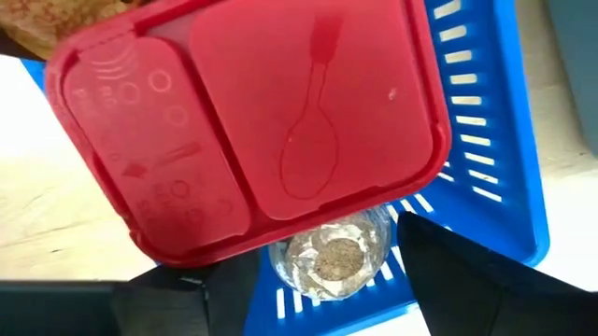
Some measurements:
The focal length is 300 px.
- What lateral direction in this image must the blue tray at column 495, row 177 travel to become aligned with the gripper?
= left
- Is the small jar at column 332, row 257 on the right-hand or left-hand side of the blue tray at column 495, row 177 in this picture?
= left
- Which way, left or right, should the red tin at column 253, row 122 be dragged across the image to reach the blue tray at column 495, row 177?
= right
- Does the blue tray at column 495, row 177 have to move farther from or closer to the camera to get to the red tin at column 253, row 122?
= closer
